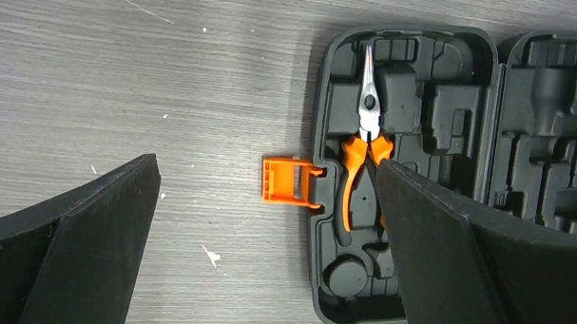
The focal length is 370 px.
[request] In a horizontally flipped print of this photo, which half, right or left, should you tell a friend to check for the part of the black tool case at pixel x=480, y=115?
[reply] Left.
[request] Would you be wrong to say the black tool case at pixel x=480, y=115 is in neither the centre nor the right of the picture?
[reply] Yes.
